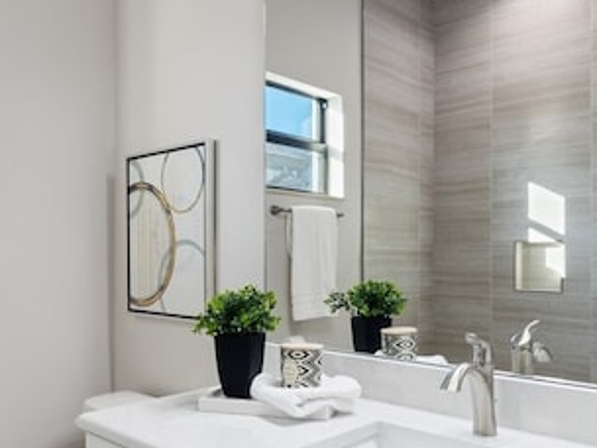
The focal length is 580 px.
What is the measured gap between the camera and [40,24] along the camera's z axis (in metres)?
2.15

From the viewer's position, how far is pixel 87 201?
2.25 m

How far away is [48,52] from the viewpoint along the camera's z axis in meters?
2.16

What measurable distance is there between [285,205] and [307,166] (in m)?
0.13

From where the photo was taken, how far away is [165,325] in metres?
2.05

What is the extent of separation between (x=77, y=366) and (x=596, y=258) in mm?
1835

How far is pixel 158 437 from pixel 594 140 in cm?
103

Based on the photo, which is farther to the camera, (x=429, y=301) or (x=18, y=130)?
(x=18, y=130)

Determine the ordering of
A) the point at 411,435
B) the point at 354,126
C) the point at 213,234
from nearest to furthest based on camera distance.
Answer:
the point at 411,435
the point at 354,126
the point at 213,234

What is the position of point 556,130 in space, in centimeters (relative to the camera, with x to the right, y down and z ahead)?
(52, -19, 118)

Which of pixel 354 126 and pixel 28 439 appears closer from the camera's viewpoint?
pixel 354 126

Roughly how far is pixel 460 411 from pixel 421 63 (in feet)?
2.63

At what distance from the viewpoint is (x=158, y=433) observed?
1175 millimetres

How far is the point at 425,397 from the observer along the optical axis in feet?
4.31

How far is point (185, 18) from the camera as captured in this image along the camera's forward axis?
79.1 inches

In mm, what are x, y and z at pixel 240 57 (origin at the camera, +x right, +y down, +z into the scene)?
(-173, -500, 1804)

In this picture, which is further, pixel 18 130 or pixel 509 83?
pixel 18 130

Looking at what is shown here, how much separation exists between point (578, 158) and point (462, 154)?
251mm

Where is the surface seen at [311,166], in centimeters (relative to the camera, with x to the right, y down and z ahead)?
(4, -16, 161)

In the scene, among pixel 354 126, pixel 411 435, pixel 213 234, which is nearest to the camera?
pixel 411 435

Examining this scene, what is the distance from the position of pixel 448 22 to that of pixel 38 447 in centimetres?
192

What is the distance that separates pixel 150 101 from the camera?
84.9 inches

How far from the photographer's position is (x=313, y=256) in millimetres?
1607
